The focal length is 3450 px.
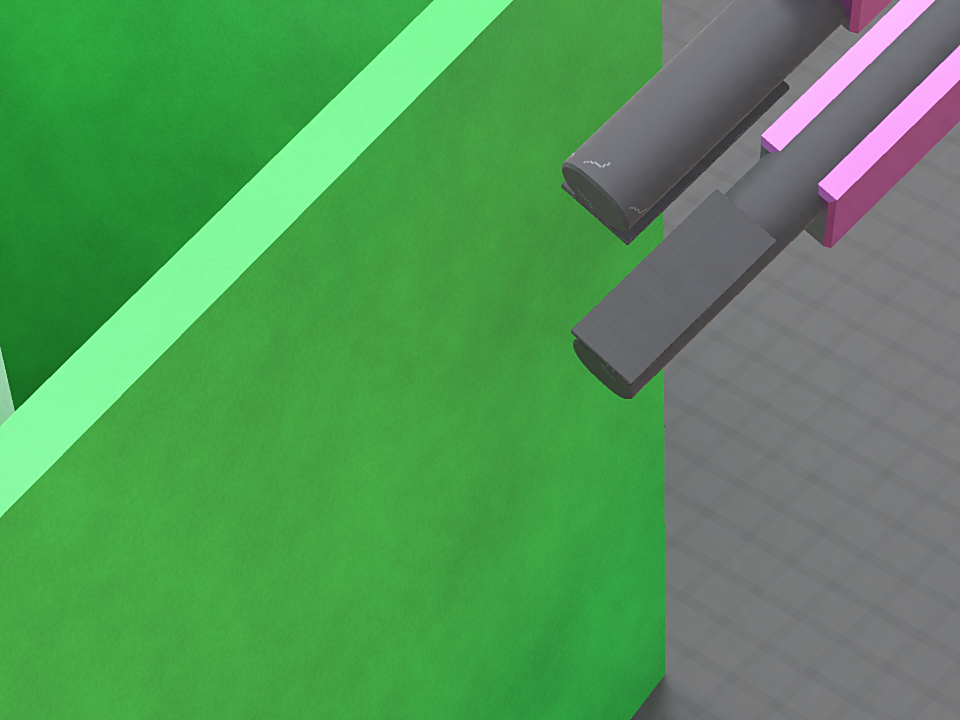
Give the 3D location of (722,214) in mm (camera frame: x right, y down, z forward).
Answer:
(42, -25, 591)

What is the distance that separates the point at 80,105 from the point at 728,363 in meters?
0.188

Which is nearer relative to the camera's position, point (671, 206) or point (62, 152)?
point (62, 152)

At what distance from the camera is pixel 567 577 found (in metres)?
0.700

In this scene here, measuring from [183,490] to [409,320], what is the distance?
0.218ft

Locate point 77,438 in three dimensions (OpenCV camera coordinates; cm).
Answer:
(-6.0, 1.2, 51.4)

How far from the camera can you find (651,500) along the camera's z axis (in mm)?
726

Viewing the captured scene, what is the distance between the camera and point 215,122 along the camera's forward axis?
71.8 cm

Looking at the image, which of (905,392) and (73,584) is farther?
(905,392)

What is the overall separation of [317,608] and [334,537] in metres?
0.014

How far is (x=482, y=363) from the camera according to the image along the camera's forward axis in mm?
629

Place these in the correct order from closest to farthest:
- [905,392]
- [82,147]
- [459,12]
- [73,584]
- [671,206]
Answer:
[73,584] → [459,12] → [82,147] → [905,392] → [671,206]

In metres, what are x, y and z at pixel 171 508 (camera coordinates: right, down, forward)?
(-0.049, 0.023, 0.546)

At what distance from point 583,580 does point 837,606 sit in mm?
96

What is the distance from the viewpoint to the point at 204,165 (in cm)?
72.9

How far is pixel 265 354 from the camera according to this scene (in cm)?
55.6

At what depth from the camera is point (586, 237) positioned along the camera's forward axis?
25.59 inches

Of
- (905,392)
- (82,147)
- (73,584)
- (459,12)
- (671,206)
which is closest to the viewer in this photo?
(73,584)

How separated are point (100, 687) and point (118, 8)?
0.208m

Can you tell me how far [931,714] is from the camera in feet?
2.485

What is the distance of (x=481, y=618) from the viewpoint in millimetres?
669

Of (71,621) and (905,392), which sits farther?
(905,392)

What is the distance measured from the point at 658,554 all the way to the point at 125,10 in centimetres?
16.2
